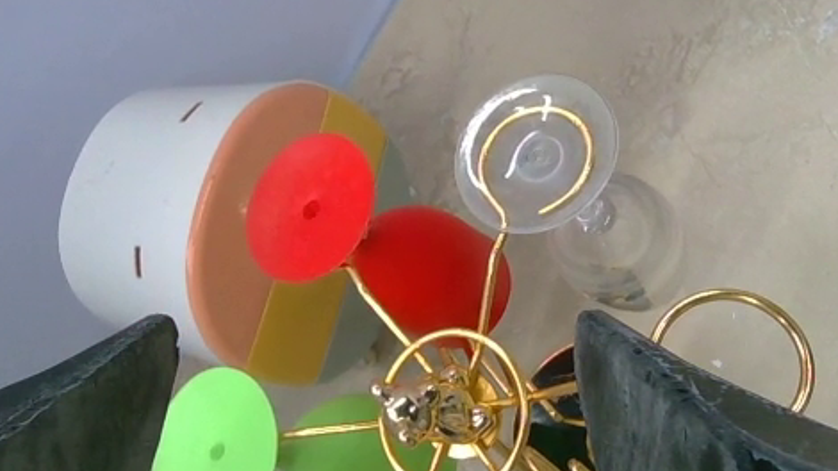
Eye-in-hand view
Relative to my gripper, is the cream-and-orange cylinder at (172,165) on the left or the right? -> Left.
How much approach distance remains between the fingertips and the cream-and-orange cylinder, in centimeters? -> 26.7 cm.
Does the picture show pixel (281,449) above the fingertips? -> No.
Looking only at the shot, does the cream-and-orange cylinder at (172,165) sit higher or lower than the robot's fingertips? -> Higher.
